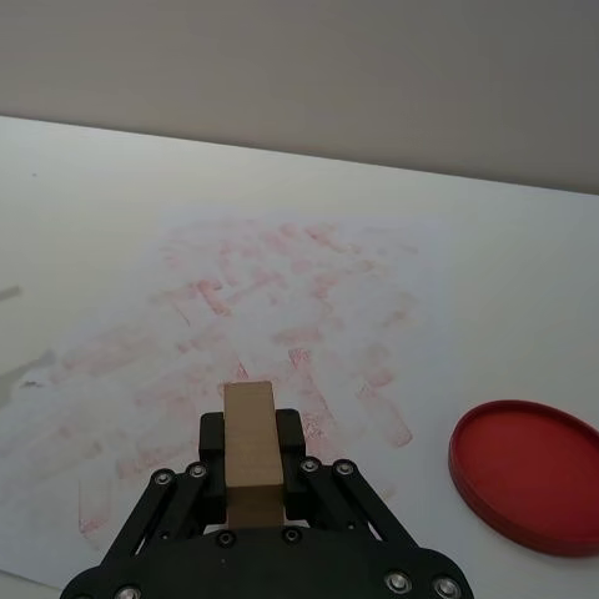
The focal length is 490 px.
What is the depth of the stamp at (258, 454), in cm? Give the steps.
Real size ~ 1.7 cm
Edge pixels: (223, 456), (280, 453)
Apparent size = sqrt((280 - 223)**2 + (456 - 453)**2) = 57 px
Distance from the camera = focal length * real size / apparent size = 490 * 1.7 / 57 = 14.6 cm
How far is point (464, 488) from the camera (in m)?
0.184
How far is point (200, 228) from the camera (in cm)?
36.3
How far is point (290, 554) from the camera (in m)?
0.104
